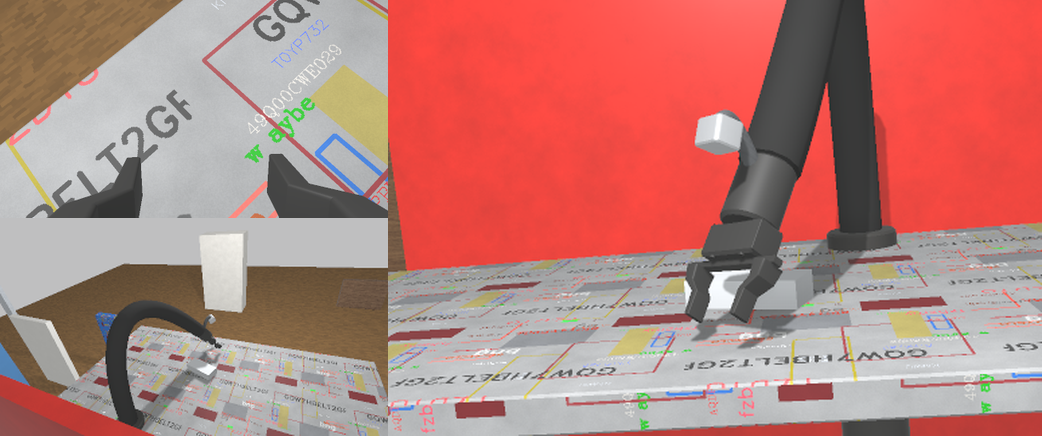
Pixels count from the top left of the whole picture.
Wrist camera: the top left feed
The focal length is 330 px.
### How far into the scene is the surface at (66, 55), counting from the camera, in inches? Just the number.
48.4

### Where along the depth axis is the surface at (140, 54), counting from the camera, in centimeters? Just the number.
17.7

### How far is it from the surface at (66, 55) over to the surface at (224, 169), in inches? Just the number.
47.5

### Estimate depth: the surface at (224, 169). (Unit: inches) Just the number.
6.0

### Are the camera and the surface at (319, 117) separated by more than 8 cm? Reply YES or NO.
YES.

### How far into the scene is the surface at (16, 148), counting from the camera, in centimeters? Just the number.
16.3

